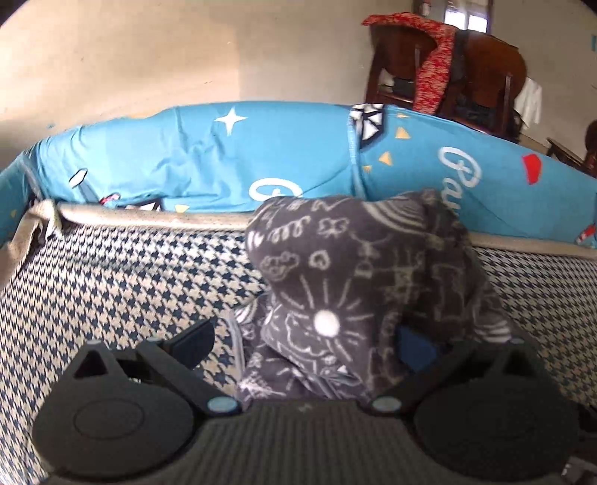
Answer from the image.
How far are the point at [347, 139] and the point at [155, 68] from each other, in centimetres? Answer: About 71 centimetres, straight-line.
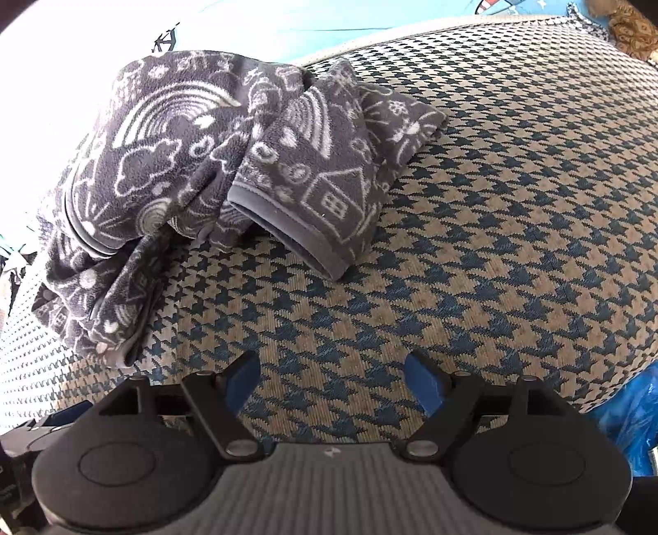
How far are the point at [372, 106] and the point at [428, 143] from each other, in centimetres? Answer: About 6 centimetres, straight-line.
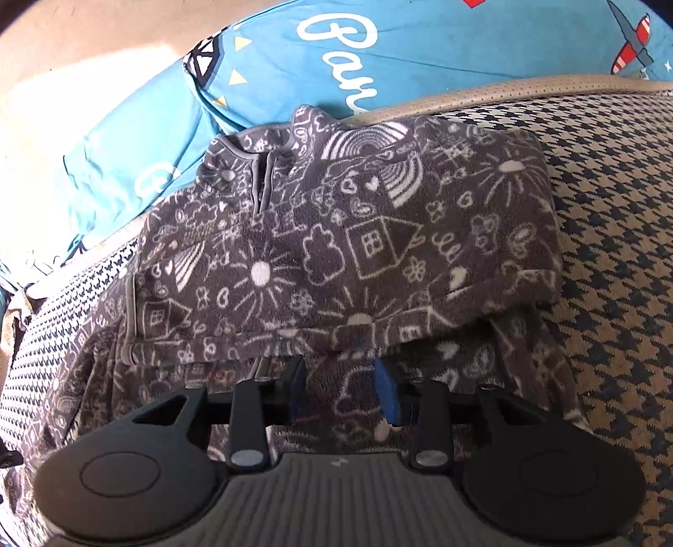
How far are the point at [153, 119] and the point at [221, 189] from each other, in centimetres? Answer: About 17 centimetres, straight-line.
